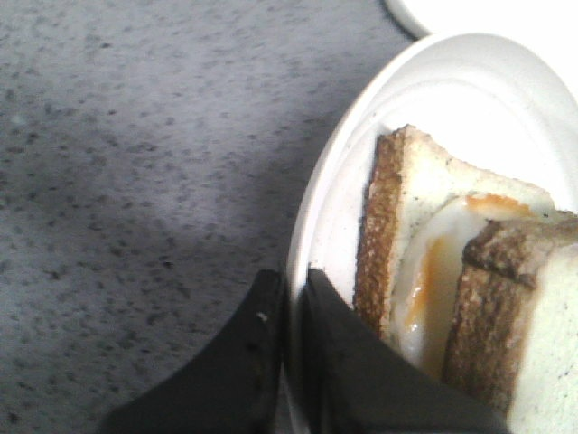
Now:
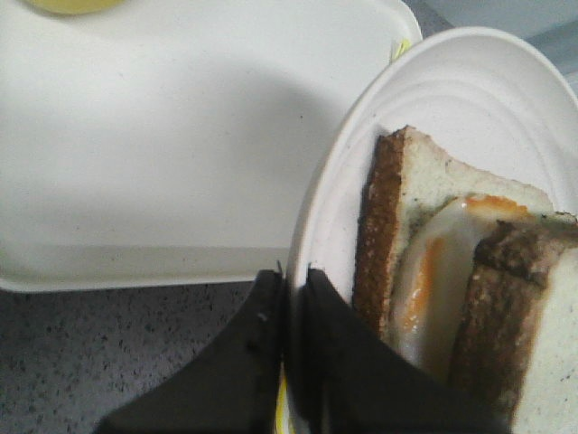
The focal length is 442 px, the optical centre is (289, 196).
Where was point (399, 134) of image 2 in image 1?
moved
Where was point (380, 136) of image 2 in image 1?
moved
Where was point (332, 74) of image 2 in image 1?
out of view
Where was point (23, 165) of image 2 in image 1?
out of view
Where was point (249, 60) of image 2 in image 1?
out of view
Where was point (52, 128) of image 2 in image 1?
out of view
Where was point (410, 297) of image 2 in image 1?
moved
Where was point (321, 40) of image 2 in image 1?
out of view
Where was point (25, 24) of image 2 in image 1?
out of view
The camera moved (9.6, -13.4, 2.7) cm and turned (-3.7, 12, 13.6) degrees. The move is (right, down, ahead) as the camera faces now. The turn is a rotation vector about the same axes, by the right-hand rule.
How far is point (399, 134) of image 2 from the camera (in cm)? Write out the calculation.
Same point in image 1: it moved, so can't triangulate
Depth ~ 15.0 cm
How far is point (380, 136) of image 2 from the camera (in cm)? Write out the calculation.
Same point in image 1: it moved, so can't triangulate
Depth ~ 16.2 cm
